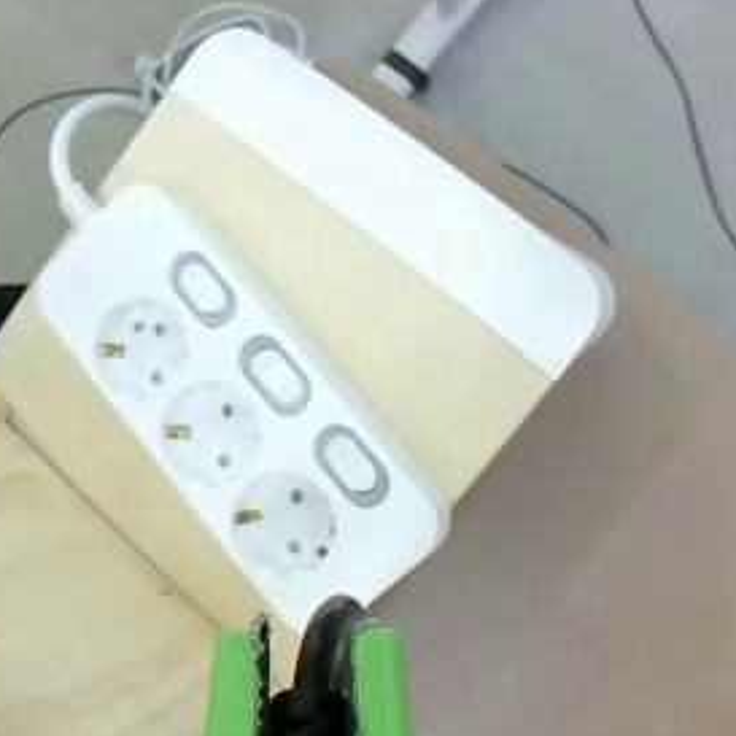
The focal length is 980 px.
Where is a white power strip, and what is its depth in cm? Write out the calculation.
Pixel: (260, 435)
Edge pixels: (87, 223), (384, 586)
Size in the image = √((384 - 87)² + (586 - 223)²) = 469 px
True size ≈ 17.4 cm
Distance = focal length · true size / size in the image = 980 · 17.4 / 469 = 36.4 cm
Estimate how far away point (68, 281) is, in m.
0.366
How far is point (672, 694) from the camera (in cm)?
38.9
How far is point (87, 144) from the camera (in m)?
1.515
